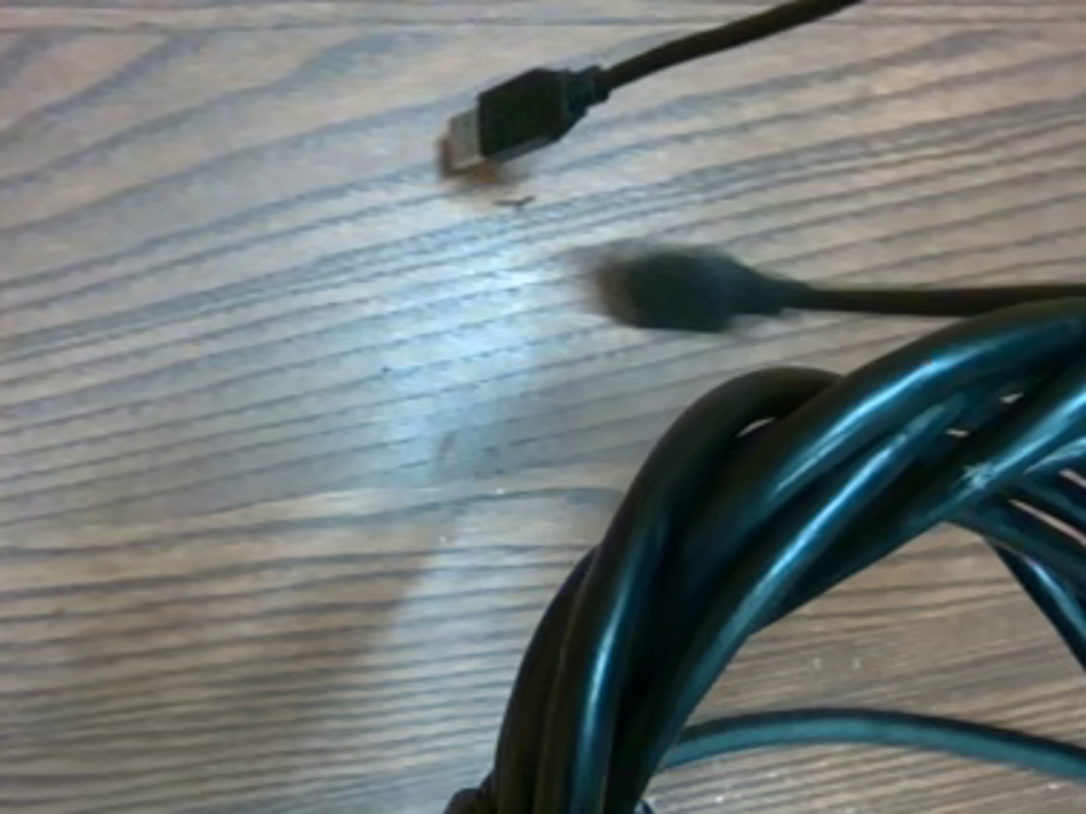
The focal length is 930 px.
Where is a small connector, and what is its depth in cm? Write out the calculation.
Location: (530, 109)
Endpoints: (447, 152), (601, 75)
Size in the image = √((601 - 447)² + (152 - 75)²) = 172 px
True size ≈ 4.9 cm
Distance from the camera = focal length × true size / size in the image = 930 × 4.9 / 172 = 26.5 cm
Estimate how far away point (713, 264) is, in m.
0.263
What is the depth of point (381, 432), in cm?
24.0
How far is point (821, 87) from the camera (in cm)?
27.2
